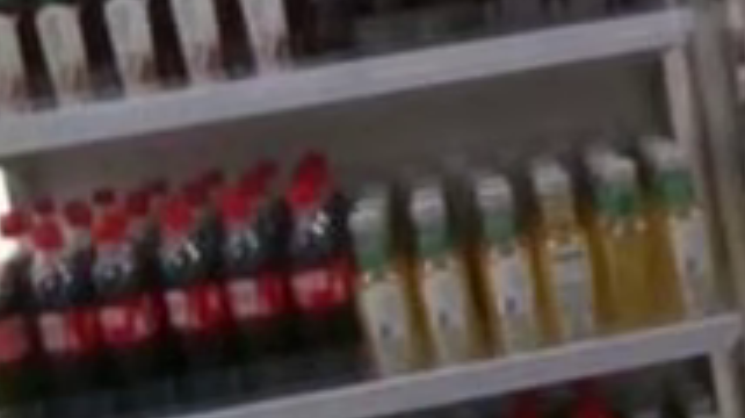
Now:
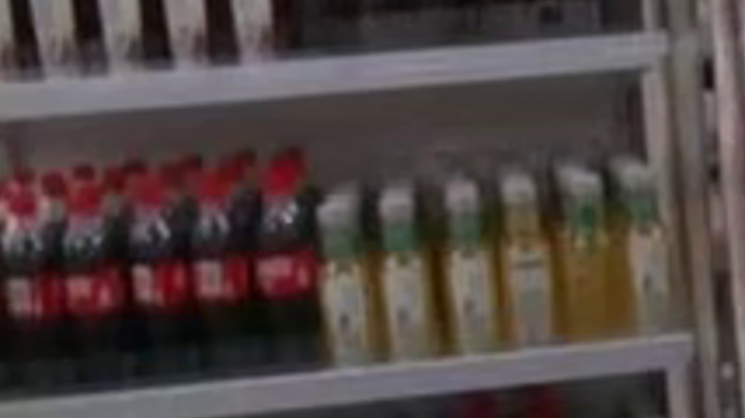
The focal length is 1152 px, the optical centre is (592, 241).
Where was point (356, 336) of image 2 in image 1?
[398, 344]
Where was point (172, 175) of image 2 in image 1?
[194, 195]
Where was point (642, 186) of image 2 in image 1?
[677, 167]
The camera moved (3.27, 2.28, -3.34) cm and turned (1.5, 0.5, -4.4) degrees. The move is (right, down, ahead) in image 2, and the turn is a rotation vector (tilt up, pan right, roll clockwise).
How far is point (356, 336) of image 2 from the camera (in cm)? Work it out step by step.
Same point in image 1: (398, 344)
Lens distortion: small
Without the rotation = (398, 344) rotated by (-1.5, -0.5, 4.4) degrees = (379, 359)
Disparity in x = 379 - 356 = 23 px
Pixels from centre = 379 - 592 = -213 px
Depth = (focal length · move right - pixels from centre · move ahead) / disparity = (1152 · 3.27 - (-213) · (-3.34)) / 23 = (3767.04 - 711.42) / 23 = 3055.62 / 23 = 132.9 cm
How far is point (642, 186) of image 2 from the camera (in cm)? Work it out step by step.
Same point in image 1: (677, 167)
Lens distortion: small
Without the rotation = (677, 167) rotated by (-1.5, -0.5, 4.4) degrees = (671, 204)
Disparity in x = 671 - 642 = 29 px
Pixels from centre = 671 - 592 = 79 px
Depth = (focal length · move right - pixels from centre · move ahead) / disparity = (1152 · 3.27 - 79 · (-3.34)) / 29 = (3767.04 - (-263.86)) / 29 = 4030.9 / 29 = 139.0 cm
